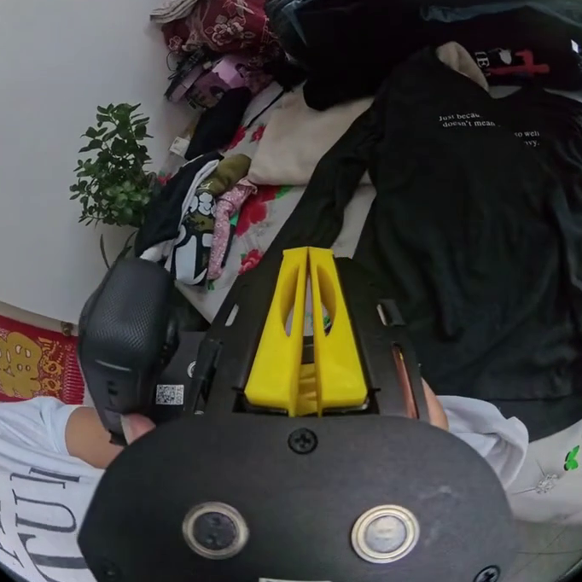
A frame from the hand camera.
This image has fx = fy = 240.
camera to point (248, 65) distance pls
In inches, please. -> 27.2 in
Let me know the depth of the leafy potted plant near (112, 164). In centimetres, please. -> 63.6 cm
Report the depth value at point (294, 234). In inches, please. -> 18.3 in
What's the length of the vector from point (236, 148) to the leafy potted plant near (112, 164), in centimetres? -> 47.1 cm
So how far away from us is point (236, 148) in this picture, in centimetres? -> 71.1 cm
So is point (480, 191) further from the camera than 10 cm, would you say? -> yes
